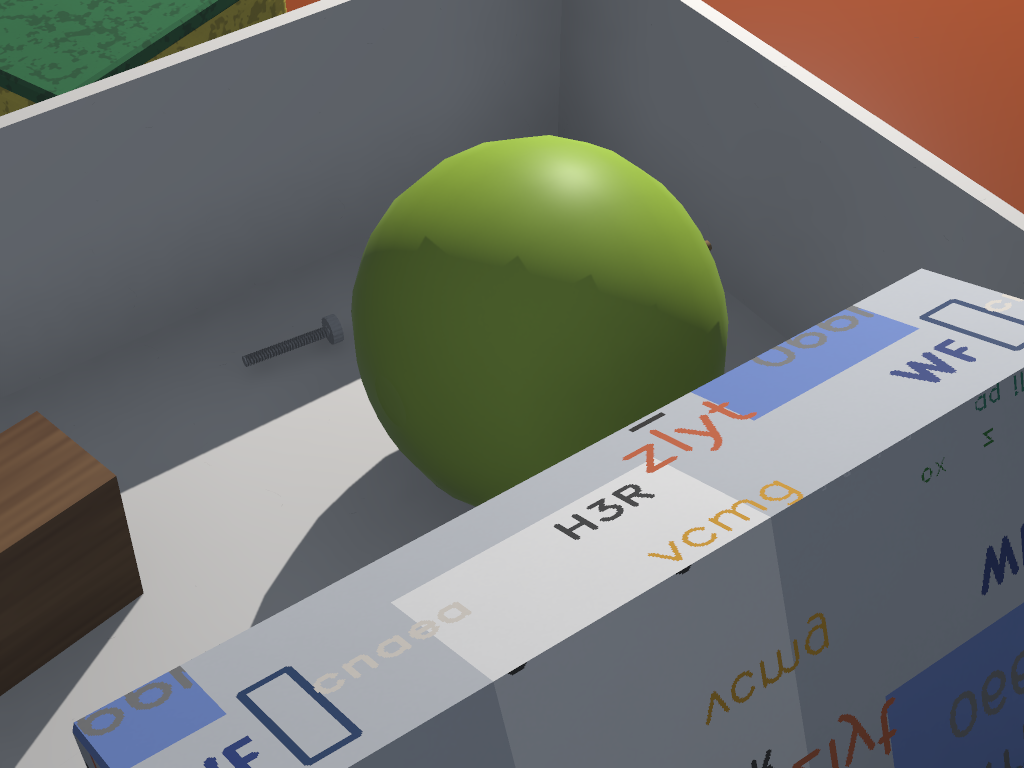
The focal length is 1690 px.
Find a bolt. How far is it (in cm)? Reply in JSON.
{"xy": [325, 331], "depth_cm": 41.6}
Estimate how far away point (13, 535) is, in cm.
32.5
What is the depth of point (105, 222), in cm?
39.3
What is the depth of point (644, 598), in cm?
24.5
